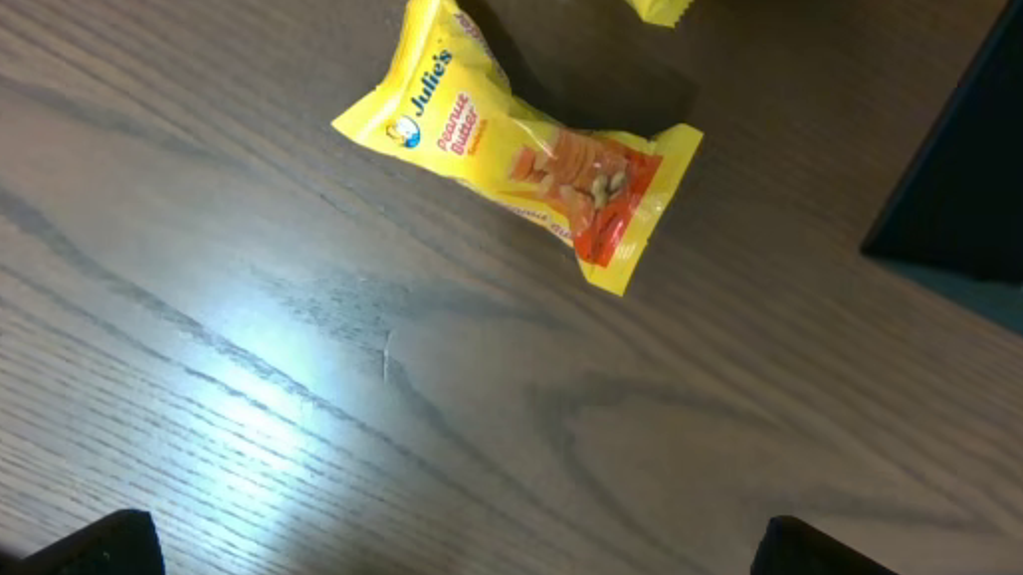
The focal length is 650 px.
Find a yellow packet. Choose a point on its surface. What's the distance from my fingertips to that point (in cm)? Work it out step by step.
Where the fingertips would meet: pixel (445, 548), depth ≈ 9.5 cm
Yellow packet: pixel (440, 118), depth ≈ 22.0 cm
Ahead = object depth − fingertip depth = 22.0 − 9.5 = 12.5 cm
Right of the fingertips ≈ -0.3 cm
Down from the fingertips ≈ -10.2 cm
Distance = √(ahead² + right² + down²) = √(12.5² + (-0.3)² + (-10.2)²) = 16.1 cm
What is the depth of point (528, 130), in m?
0.211
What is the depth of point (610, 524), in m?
0.283
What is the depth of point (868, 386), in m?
0.273
